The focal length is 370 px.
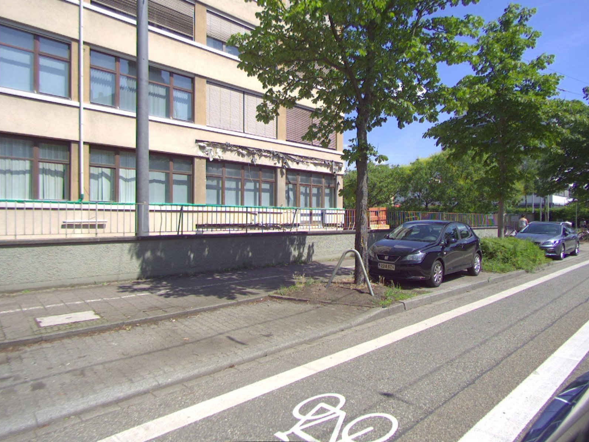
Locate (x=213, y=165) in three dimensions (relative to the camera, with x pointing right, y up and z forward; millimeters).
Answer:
(-4584, 2992, 20271)

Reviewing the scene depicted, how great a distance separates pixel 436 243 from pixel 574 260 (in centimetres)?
920

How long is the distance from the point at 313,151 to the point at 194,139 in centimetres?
910

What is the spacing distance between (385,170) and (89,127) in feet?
109

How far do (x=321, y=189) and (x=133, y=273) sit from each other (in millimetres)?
19257

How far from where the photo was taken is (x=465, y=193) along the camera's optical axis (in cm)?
3279

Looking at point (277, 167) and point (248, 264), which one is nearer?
point (248, 264)

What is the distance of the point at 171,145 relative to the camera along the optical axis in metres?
18.0

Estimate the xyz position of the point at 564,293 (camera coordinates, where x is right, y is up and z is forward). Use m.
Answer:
(5.47, -1.41, 7.81)

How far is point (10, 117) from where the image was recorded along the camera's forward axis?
13.5m

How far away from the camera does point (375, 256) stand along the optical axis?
8.45 m

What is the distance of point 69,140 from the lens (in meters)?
15.1

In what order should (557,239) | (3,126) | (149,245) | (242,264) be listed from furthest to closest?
(557,239), (3,126), (242,264), (149,245)

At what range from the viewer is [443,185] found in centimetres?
3726

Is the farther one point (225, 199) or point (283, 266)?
point (225, 199)

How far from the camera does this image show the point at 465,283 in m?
8.56

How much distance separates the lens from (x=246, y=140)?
21.2 metres

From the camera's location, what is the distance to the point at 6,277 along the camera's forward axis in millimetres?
6462

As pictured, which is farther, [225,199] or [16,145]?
[225,199]

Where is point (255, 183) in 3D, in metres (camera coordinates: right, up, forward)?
(-2.44, 2.26, 22.53)

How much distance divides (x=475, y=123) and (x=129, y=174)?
584 inches

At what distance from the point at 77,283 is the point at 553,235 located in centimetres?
1644

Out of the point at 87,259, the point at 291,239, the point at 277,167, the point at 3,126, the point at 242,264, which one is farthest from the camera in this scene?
the point at 277,167
